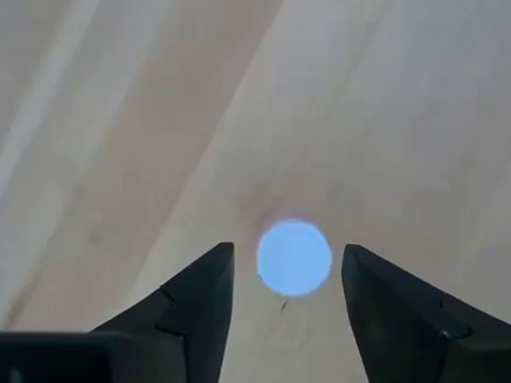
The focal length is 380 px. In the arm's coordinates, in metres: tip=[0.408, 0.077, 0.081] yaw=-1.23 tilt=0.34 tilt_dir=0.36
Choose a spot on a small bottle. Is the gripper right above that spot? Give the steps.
Small bottle: at (294, 258)
Going straight down, the gripper lands at: (286, 252)
Error right in the picture ≈ 0.002 m
Error up in the picture ≈ -0.002 m
Picture right, in the arm's axes = (cos(yaw), sin(yaw)) = (cos(-1.23), sin(-1.23)) = (0.334, -0.942)
Picture up, in the arm's axes = (-sin(yaw), cos(yaw)) = (0.942, 0.334)
Move = error right * picture right + error up * picture up = 0.002 * (0.334, -0.942) + (-0.002) * (0.942, 0.334) = (-0.001, -0.003) m
Goal = tip + move = (0.408, 0.077) + (-0.001, -0.003) = (0.407, 0.074) m
Length of the move = sqrt((-0.001)^2 + (-0.003)^2) = 0.003 m
Lined up (within 0.02 m)? 0.003 < 0.02, so yes
